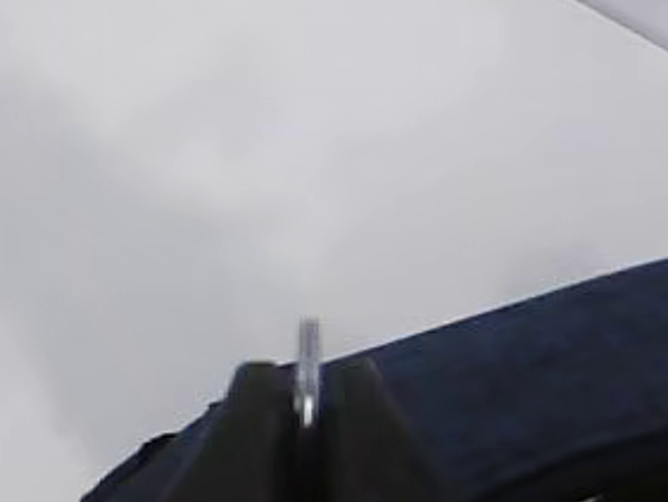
Along the viewing direction, how far away is the spot at pixel (585, 258)?
18.6 in
Which is nearer to the camera, would you say: the spot at pixel (426, 312) or the spot at pixel (167, 72)?
the spot at pixel (426, 312)
the spot at pixel (122, 343) further than 35 in from cam
Return a boolean.
false
From this vantage point, how far off is the spot at pixel (200, 236)?
20.4 in
Taking 9.3 in as the threshold, is the spot at pixel (79, 319) beyond it from the camera? Return a boolean.
true
For this image, determine the depth of the spot at pixel (383, 120).
21.7 in
How far is the spot at pixel (122, 343) from the spot at pixel (383, 120)?
6.5 in
